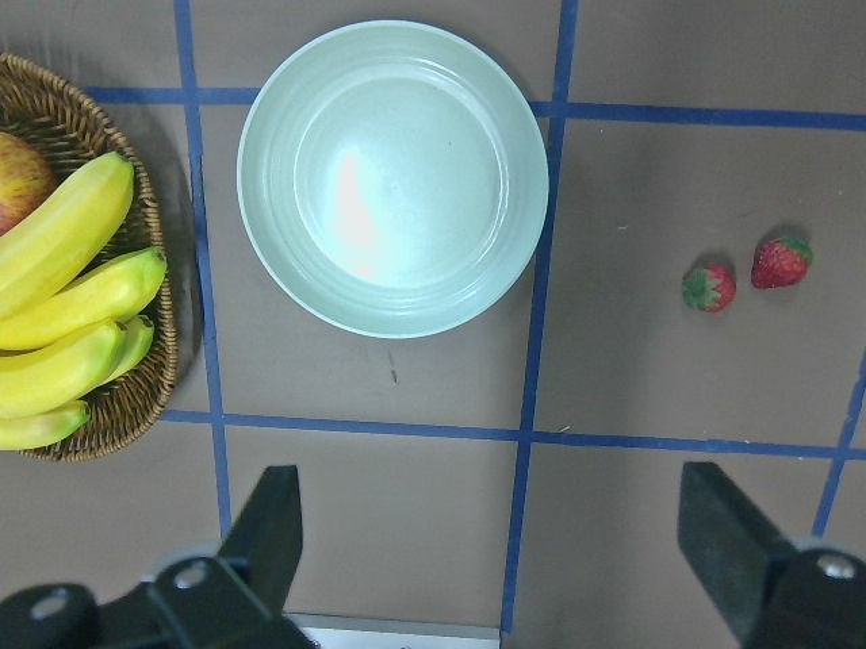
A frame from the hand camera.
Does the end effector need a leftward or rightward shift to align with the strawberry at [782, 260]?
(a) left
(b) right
(b) right

